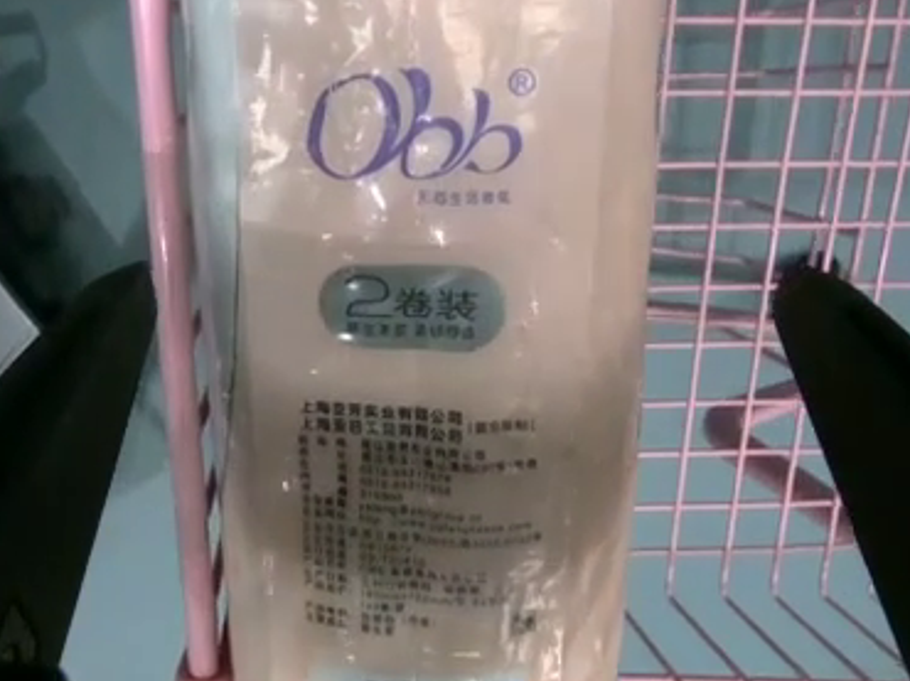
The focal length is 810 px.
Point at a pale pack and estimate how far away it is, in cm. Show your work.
Pixel: (429, 244)
Edge pixels: (220, 308), (645, 308)
Size in pixels = 645 - 220 = 425 px
Physical size ≈ 7.0 cm
Distance = focal length * physical size / size in pixels = 810 * 7.0 / 425 = 13.3 cm
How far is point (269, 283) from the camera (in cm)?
12.8
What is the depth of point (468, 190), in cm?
11.9
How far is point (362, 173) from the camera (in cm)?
12.0
